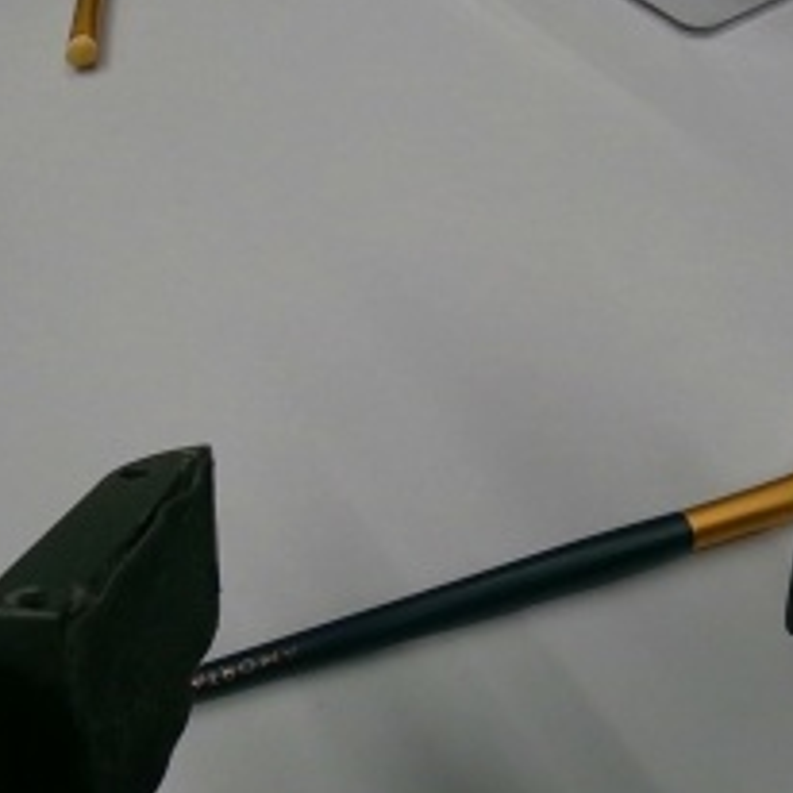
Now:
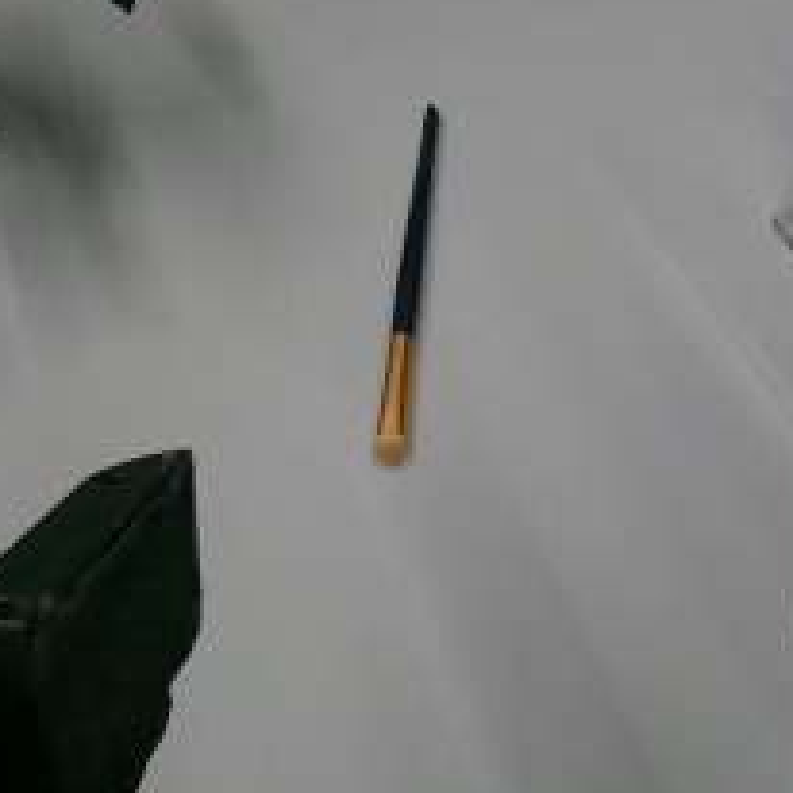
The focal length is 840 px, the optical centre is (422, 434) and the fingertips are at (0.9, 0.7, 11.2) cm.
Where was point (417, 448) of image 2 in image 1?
[114, 59]
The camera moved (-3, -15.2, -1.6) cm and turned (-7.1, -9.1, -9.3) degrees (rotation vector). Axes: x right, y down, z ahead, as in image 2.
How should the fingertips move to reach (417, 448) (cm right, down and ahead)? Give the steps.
Same point in image 1: (114, 59)
Lens distortion: small
Corrected for the turn = (114, 59) rotated by (7.1, 9.1, 9.3) degrees = (316, -92)
Parallax in y = -92 - 448 = -540 px
Pixels from centre = -92 - 434 = -526 px
Depth = (focal length · move down - pixels from centre · move ahead) / parallax = (840 · (-15.2) - (-526) · (-1.6)) / (-540) = (-12768 - 841.6) / (-540) = -13609.6 / (-540) = 25.2 cm
Right of the camera = (x - centre x) · depth / focal length = (417 - 422) · 25.2 / 840 = -0.1 cm
Down from the camera = (y - centre y) · depth / focal length = (448 - 434) · 25.2 / 840 = 0.4 cm
Offset = (right, down, depth) - fingertips = (-0.1, 0.4, 25.2) - (0.9, 0.7, 11.2) = (-1.0, -0.3, 14.0) cm
Between the fingers? no
